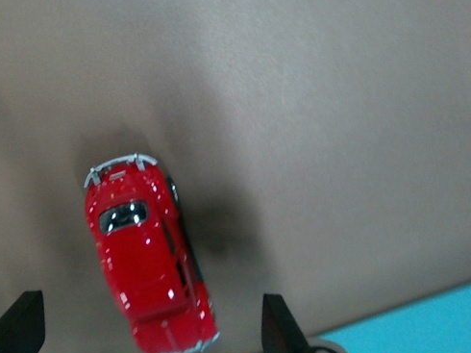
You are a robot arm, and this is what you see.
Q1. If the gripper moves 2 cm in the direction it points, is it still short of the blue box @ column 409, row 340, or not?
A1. yes

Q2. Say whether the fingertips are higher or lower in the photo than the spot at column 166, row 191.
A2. lower

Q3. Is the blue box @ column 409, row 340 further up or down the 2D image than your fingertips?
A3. down

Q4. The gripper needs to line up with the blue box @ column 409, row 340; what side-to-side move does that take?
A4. right by 14.1 cm

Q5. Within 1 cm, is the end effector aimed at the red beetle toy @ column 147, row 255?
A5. no

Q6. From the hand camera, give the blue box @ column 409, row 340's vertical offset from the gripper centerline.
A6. down by 4.3 cm

